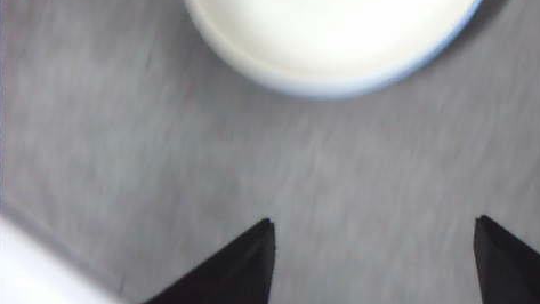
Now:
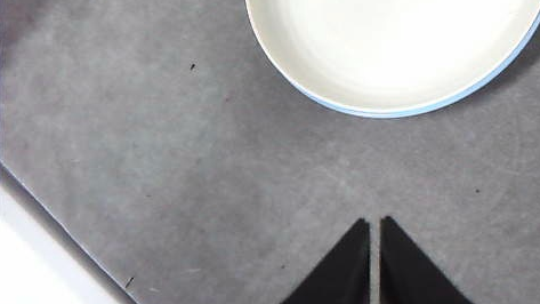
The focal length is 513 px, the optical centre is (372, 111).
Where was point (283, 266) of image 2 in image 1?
hidden
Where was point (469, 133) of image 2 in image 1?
[443, 90]
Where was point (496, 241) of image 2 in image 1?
[483, 200]
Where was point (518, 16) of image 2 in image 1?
out of view
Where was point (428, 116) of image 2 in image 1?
[398, 78]
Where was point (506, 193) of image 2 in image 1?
[488, 148]
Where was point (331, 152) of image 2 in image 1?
[304, 131]
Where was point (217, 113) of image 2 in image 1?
[182, 107]
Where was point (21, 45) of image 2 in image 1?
out of view
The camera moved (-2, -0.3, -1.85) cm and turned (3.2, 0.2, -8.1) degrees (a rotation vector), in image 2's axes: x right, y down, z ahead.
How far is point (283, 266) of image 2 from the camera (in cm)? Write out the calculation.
Match in image 1: hidden, so can't triangulate
Depth by eye ~ 33.1 cm
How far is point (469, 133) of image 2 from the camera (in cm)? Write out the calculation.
Match in image 1: (443, 90)
Lens distortion: small
Corrected for the turn = (443, 90) rotated by (-3.2, -0.2, 8.1) degrees = (441, 129)
Parallax in x = 441 - 469 = -28 px
Pixels from centre = 441 - 372 = 69 px
Depth = (focal length * move right - pixels from centre * move ahead) / parallax = (513 * (-2) - 69 * (-1.85)) / (-28) = (-1026 - (-127.65)) / (-28) = -898.35 / (-28) = 32.1 cm
